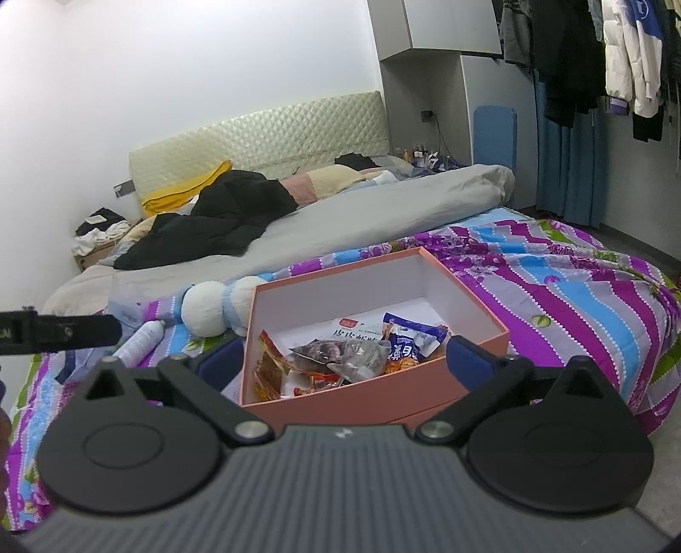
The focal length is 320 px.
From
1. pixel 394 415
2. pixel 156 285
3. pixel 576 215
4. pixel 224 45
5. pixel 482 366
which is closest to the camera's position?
pixel 482 366

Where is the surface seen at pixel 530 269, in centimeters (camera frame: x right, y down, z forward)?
(43.5, 1.5, 65.4)

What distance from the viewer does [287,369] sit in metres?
0.51

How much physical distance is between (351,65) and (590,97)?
1.61 m

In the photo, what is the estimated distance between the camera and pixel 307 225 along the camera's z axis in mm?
1027

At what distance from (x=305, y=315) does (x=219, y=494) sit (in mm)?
606

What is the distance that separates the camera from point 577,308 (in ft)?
1.61

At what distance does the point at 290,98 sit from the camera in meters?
1.95

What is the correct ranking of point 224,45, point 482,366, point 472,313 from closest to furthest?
1. point 482,366
2. point 472,313
3. point 224,45

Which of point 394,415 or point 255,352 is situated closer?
point 394,415

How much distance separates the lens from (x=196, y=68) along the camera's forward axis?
1682mm

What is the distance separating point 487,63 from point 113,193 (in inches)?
111.04

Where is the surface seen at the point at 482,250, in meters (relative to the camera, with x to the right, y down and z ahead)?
(0.349, -0.033, 0.754)

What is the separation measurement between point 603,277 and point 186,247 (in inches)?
45.75

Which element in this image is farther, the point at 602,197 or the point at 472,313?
the point at 602,197

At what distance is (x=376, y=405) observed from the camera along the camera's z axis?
0.34 meters

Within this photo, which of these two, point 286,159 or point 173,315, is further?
point 286,159

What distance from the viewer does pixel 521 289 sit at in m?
0.59

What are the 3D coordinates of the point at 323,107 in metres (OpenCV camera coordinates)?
(-0.148, -1.058, 1.968)

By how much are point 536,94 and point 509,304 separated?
2.25 metres

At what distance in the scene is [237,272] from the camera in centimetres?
80.6

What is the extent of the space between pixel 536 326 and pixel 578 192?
82.35 inches

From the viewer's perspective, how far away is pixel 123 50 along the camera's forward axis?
56.94 inches
